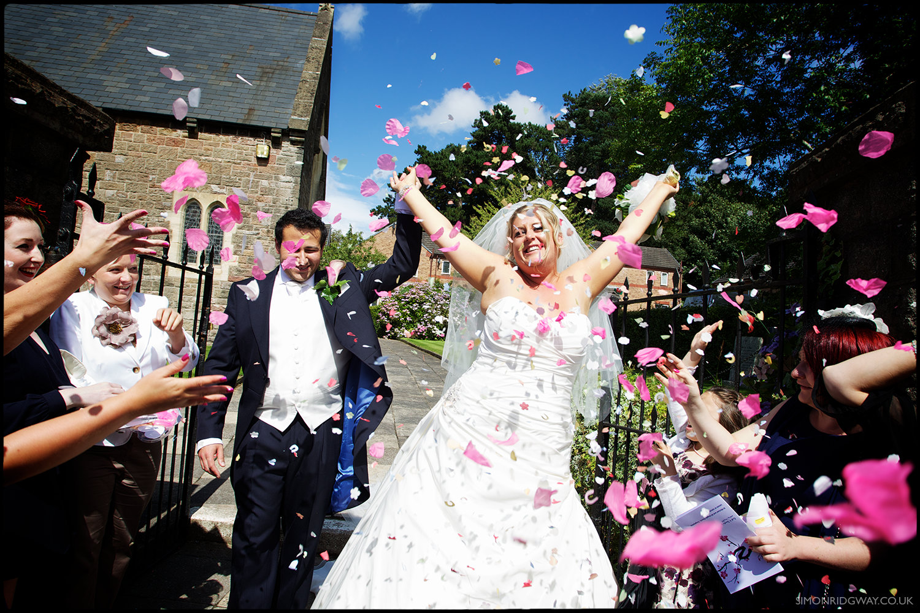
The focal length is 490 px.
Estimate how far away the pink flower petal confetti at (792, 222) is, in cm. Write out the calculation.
Endpoints: (776, 224), (805, 215)
Real span ≈ 14.6 cm
Span in pixels = √((805 − 776)² + (224 − 215)²) = 30 px
Distance = focal length × real span ÷ span in pixels = 490 × 14.6 ÷ 30 = 238.5 cm
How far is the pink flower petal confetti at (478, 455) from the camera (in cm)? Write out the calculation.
Endpoints: (468, 441), (490, 467)
Real span ≈ 15.2 cm
Span in pixels = √((490 − 468)² + (467 − 441)²) = 34 px
Distance = focal length × real span ÷ span in pixels = 490 × 15.2 ÷ 34 = 219.1 cm
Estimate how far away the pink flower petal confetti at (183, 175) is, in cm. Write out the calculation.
Endpoints: (196, 162), (166, 192)
Real span ≈ 20.4 cm
Span in pixels = √((196 − 166)² + (192 − 162)²) = 42 px
Distance = focal length × real span ÷ span in pixels = 490 × 20.4 ÷ 42 = 238.0 cm
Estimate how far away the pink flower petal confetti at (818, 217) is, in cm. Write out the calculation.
Endpoints: (803, 207), (837, 217)
Real span ≈ 16.7 cm
Span in pixels = √((837 − 803)² + (217 − 207)²) = 35 px
Distance = focal length × real span ÷ span in pixels = 490 × 16.7 ÷ 35 = 233.8 cm
